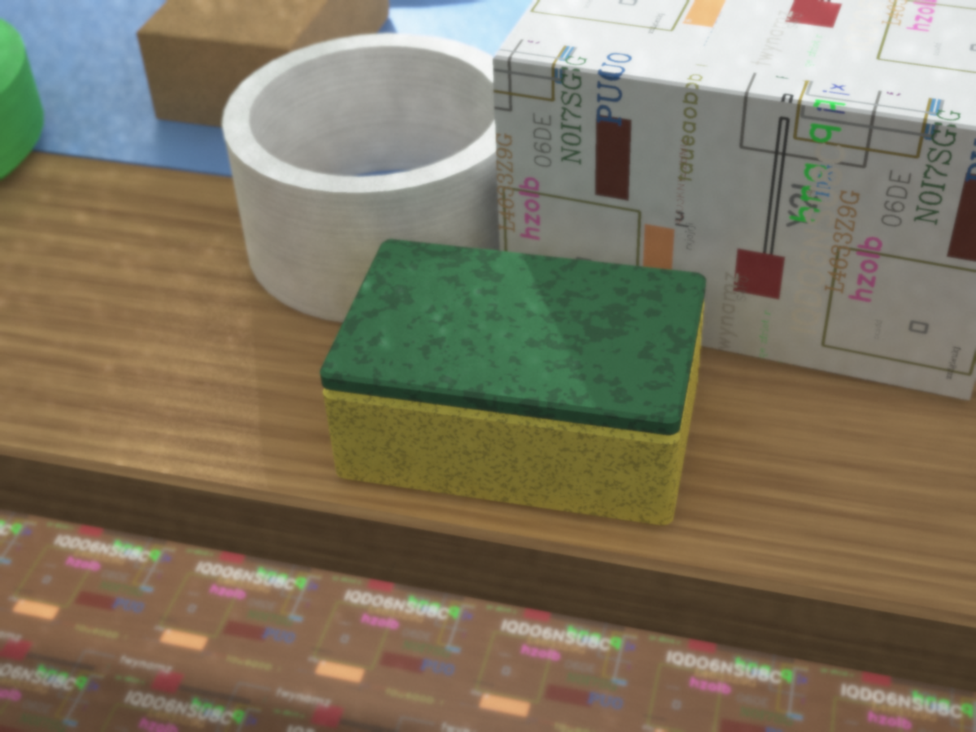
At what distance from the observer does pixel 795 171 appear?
1.136 feet

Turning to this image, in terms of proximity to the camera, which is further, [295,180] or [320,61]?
[320,61]

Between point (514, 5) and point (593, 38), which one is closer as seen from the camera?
point (593, 38)

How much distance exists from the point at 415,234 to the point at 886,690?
1159 mm

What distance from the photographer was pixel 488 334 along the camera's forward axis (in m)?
0.345

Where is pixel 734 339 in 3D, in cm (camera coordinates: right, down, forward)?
(7.1, -0.8, 38.9)

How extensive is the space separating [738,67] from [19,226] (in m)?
0.250

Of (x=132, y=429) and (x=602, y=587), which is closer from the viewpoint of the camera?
(x=602, y=587)

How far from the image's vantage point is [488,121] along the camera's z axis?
1.423ft

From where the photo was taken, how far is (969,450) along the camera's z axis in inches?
14.25

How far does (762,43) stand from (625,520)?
0.130 m

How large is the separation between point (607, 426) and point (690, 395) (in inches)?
1.41

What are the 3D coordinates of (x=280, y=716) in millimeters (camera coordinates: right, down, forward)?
(-215, 364, 1402)

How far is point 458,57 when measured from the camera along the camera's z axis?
432 mm

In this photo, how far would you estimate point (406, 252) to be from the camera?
37.2 cm

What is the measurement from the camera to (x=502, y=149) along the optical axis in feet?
1.229

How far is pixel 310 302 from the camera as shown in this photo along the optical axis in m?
0.410
